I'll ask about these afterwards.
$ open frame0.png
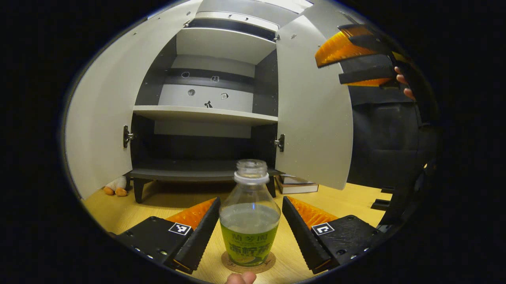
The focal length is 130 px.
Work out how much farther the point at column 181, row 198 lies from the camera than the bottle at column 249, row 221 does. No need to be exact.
10 in
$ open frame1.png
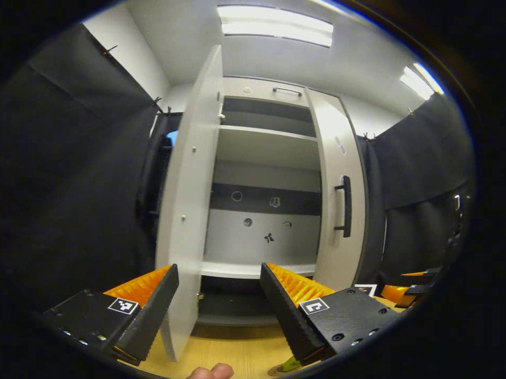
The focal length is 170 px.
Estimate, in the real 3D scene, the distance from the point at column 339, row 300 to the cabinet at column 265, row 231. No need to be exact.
24 in
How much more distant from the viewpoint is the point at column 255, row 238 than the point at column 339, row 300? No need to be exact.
23 in
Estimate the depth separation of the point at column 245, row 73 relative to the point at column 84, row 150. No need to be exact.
45 in
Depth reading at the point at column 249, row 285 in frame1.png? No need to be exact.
23 in
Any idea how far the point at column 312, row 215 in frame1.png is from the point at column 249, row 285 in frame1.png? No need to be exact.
17 in
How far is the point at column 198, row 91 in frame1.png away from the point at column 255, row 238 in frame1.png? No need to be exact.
24 in
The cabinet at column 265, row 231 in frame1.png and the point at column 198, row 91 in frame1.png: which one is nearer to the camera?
the point at column 198, row 91 in frame1.png
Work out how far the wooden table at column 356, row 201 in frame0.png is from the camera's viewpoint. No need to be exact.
13 in
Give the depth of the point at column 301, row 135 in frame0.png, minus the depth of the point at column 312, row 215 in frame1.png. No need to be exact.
-15 in
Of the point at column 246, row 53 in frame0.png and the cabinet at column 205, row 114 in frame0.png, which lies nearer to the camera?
the cabinet at column 205, row 114 in frame0.png
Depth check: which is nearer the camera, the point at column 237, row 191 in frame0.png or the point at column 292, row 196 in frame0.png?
the point at column 237, row 191 in frame0.png
